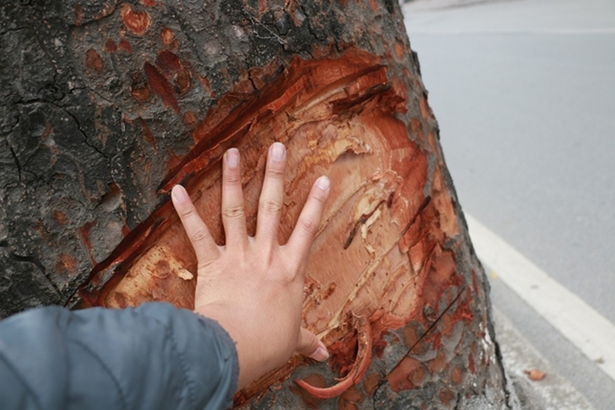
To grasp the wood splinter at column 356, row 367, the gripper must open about 1.1 cm.
